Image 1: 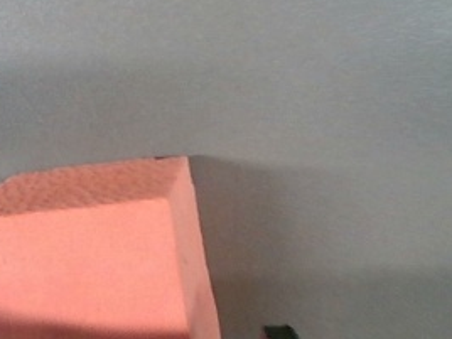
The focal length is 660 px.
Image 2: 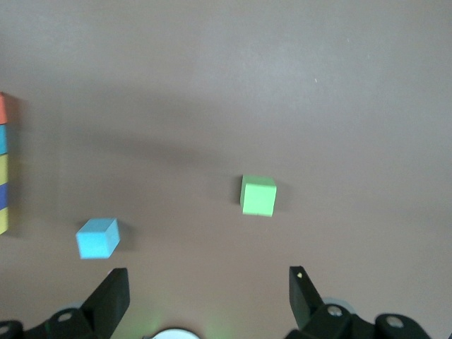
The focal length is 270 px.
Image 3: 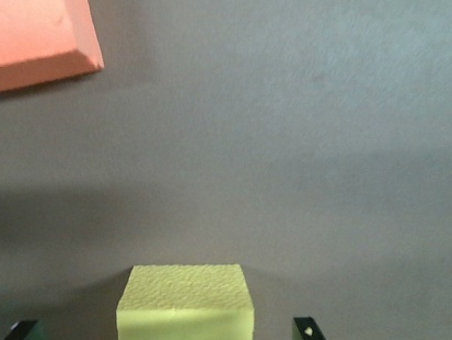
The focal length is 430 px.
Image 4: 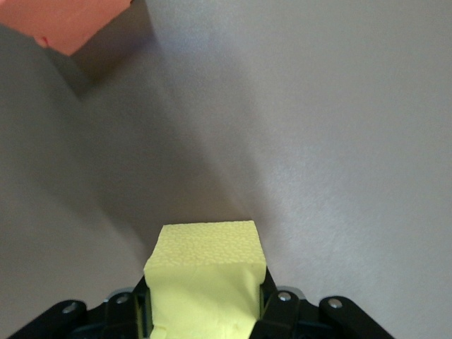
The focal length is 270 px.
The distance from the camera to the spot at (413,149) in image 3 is 24 cm.
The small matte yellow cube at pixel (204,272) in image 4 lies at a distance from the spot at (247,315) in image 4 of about 3 cm.
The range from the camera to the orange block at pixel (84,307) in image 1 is 15 cm.
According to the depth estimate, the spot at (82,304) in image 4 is 11 cm from the camera.
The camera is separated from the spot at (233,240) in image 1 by 21 cm.
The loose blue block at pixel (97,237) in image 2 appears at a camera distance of 55 cm.
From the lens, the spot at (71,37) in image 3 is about 16 cm away.
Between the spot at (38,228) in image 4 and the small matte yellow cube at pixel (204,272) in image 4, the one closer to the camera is the small matte yellow cube at pixel (204,272) in image 4.
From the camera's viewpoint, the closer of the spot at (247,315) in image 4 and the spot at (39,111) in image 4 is the spot at (247,315) in image 4.
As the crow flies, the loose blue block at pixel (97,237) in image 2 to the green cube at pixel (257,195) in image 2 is 33 cm.
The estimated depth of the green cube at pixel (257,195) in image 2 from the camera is 52 cm.
